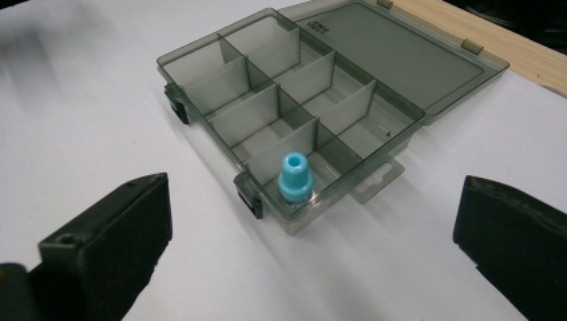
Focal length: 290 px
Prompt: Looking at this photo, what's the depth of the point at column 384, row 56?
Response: About 0.304 metres

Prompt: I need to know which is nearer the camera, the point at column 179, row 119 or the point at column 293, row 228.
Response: The point at column 293, row 228

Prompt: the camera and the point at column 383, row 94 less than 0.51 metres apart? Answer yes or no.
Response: Yes

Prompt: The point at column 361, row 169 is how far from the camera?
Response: About 0.190 metres

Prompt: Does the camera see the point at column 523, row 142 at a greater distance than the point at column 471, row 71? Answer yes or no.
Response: No

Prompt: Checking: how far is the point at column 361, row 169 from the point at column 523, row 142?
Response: About 0.156 metres

